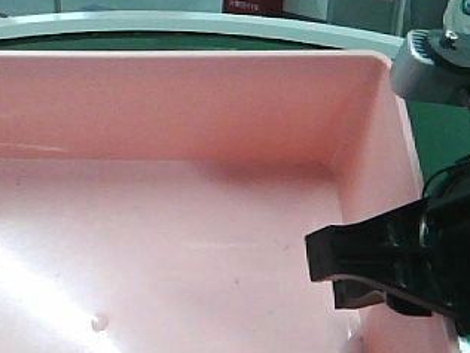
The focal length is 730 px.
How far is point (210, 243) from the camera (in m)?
0.446
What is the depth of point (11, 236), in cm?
44.4
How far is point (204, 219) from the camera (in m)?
0.454
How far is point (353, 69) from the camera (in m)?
0.409
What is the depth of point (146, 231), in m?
0.450
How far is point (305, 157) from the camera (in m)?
0.472
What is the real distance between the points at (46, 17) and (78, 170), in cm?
131.2
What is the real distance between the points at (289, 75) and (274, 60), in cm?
1.4
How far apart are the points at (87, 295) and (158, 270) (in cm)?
4.5
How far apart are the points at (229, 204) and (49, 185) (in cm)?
11.5
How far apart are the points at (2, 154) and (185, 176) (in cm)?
11.8
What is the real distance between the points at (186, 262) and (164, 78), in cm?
11.1
